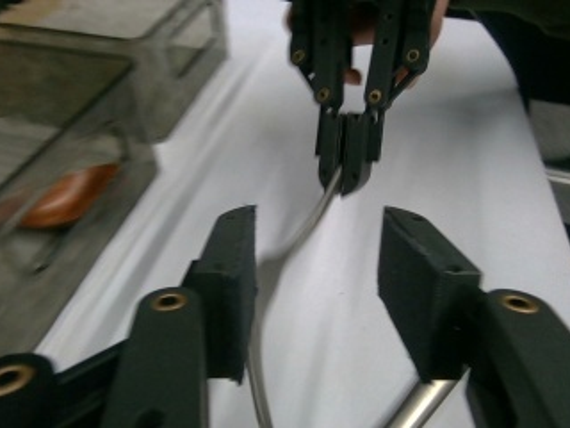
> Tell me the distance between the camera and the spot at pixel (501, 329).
about 6.1 centimeters
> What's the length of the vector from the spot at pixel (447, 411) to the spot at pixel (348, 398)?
about 4.3 centimeters
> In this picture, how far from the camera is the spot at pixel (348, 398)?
about 17.0 centimeters
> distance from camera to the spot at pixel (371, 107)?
about 17.8 centimeters
